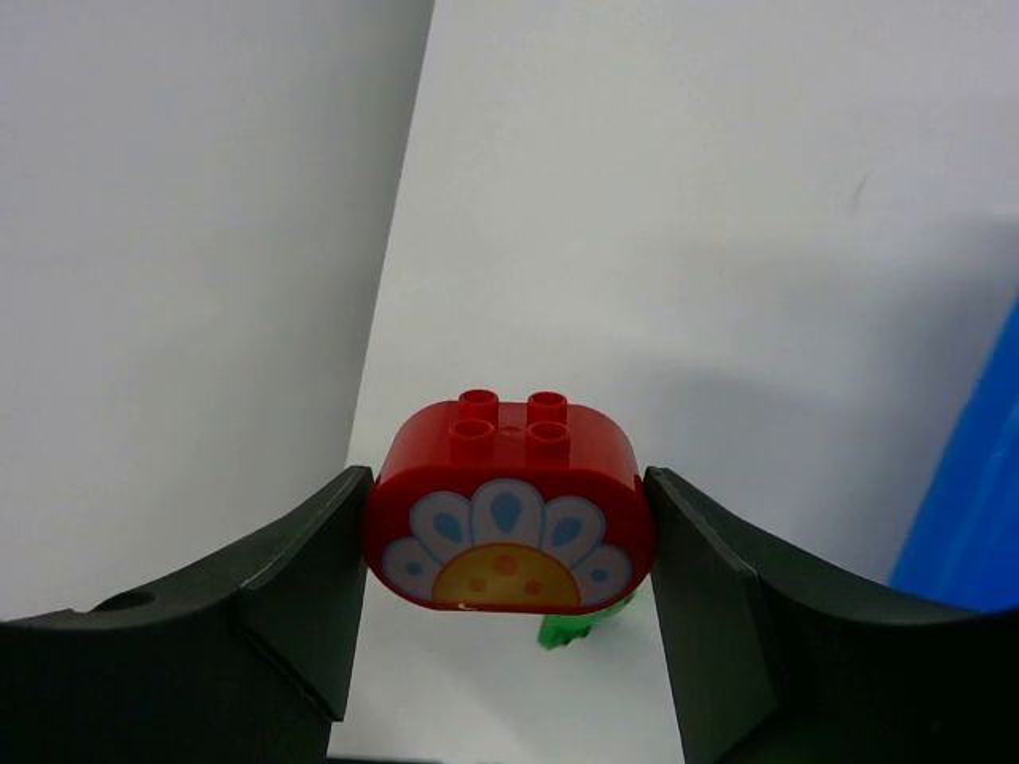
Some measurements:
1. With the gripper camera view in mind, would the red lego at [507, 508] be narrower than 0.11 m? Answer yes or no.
yes
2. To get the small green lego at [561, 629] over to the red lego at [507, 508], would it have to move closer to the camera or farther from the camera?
closer
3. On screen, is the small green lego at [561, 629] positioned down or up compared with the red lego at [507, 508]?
down
